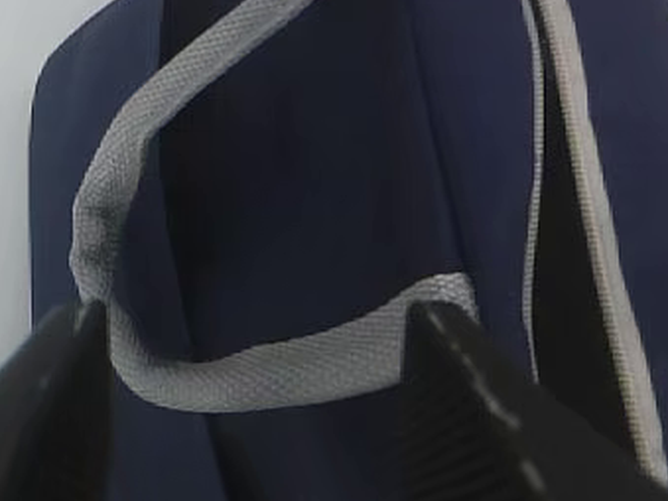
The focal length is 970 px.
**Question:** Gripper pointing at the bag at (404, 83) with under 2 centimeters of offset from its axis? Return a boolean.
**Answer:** false

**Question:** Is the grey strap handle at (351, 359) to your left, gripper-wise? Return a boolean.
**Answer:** false

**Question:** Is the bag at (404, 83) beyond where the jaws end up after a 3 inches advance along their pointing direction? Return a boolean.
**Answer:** true

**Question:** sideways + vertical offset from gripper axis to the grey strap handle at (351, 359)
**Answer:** It's 0.9 inches right and 2.1 inches down in the gripper's frame.

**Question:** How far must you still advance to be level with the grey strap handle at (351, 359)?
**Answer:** Around 3.3 inches forward.

